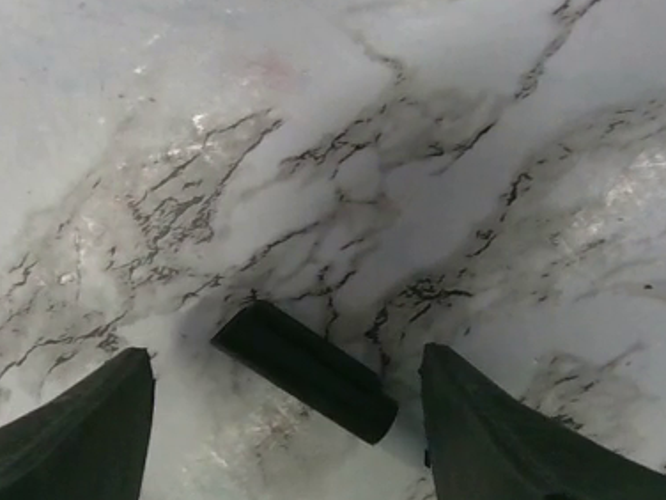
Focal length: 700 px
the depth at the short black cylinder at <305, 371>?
It's about 150mm away.
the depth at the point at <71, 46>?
It's about 146mm away.
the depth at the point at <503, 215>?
It's about 142mm away.
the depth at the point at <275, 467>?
It's about 165mm away.
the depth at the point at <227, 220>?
It's about 151mm away.
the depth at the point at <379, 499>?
It's about 163mm away.
